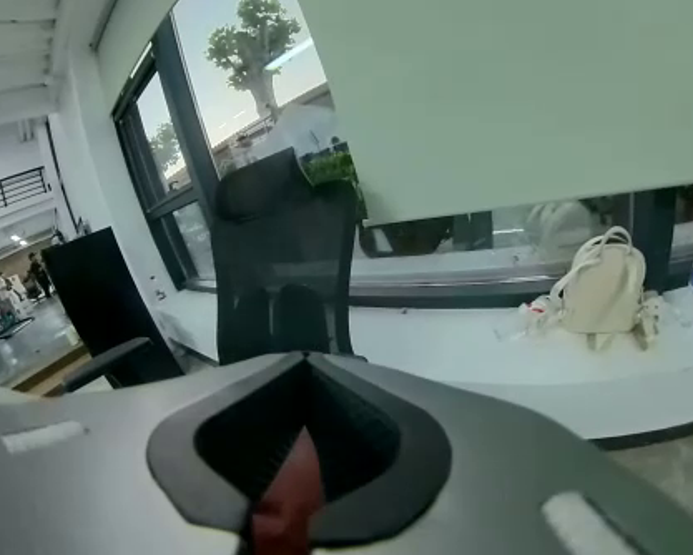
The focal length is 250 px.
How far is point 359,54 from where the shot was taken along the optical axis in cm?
48.6

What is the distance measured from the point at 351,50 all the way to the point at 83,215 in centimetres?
321.8

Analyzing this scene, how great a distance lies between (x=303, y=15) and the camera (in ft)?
1.543

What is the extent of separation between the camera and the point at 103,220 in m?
1.448

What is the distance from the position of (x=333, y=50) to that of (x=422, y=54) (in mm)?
245

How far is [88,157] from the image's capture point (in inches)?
44.60

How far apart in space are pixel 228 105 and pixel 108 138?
136.9 cm

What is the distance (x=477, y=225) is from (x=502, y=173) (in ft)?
1.846

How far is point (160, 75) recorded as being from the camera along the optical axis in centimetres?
80.7

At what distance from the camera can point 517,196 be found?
1.689 ft

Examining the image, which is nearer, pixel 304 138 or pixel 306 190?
pixel 306 190

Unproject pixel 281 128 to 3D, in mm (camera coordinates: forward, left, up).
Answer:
(787, 229, 537)

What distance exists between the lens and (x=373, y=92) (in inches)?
20.96

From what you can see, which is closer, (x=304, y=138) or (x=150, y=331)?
(x=304, y=138)

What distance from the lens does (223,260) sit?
0.764 m

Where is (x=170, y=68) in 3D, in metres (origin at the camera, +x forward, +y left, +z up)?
(0.797, 0.870, 1.019)

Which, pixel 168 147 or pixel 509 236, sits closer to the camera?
pixel 509 236

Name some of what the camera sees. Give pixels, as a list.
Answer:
- cream bag [604, 283]
